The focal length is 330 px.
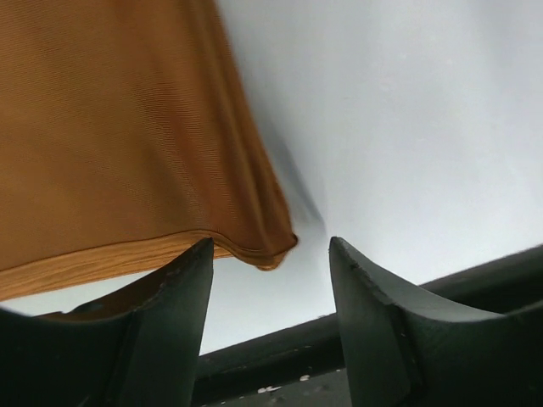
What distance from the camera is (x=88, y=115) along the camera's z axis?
5.39 inches

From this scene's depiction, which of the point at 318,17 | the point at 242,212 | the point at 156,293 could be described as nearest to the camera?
the point at 156,293

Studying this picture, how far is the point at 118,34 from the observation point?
0.404ft

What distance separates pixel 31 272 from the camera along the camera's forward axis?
6.81 inches

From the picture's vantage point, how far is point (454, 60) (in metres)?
0.129

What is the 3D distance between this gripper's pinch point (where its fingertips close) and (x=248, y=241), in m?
0.014

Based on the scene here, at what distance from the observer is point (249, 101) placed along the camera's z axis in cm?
13.7

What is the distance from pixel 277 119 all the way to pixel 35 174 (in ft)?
0.370

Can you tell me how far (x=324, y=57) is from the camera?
0.129 m

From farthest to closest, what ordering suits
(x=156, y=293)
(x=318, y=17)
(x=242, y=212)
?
(x=242, y=212) > (x=318, y=17) > (x=156, y=293)

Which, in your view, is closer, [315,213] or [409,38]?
[409,38]

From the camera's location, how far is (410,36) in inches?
4.95

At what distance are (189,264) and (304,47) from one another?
9.2 cm

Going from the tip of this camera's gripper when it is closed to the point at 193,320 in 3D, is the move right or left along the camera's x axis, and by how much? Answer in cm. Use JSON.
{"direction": "left", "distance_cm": 2.6}

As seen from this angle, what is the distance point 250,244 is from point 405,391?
0.328 ft

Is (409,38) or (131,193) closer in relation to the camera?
(409,38)

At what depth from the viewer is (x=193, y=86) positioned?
0.130 meters

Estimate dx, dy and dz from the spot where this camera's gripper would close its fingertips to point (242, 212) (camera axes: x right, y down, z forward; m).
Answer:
(-0.013, -0.015, 0.003)

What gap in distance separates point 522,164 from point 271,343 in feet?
0.522

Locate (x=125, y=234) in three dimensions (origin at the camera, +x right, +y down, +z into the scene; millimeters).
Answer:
(-74, 14, 163)

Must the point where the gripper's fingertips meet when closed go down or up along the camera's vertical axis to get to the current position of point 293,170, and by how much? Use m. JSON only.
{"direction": "up", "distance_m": 0.034}

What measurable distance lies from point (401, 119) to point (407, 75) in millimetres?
17

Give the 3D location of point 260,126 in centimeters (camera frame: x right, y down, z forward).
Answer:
(-0.6, -3.4, 14.1)

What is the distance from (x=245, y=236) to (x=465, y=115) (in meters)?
0.109

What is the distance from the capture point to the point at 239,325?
19.0 centimetres

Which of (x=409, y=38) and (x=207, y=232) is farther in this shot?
(x=207, y=232)

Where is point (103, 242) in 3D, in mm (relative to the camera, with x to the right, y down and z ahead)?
(-86, 18, 165)
